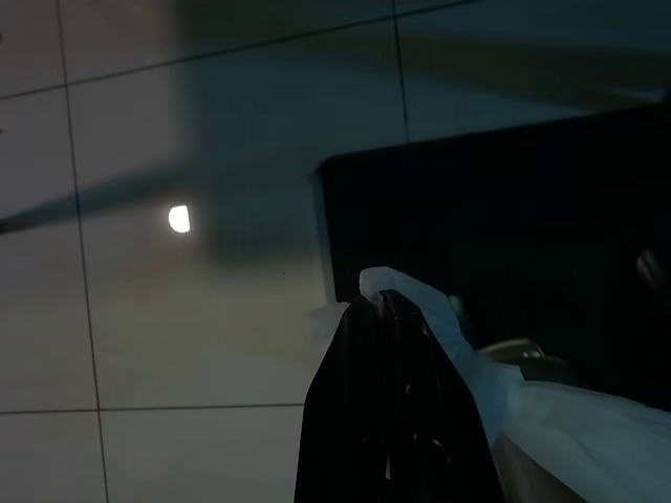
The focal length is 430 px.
[request] How far off is pixel x=341, y=29 from whoever took this picture? Round it.
[reply] Approximately 26 in
[request] distance from camera to pixel x=88, y=400? Round it.
[reply] Approximately 29 in
[request] Which is nearest the camera out of pixel x=22, y=412 and pixel x=307, y=289?
[reply] Pixel x=307, y=289
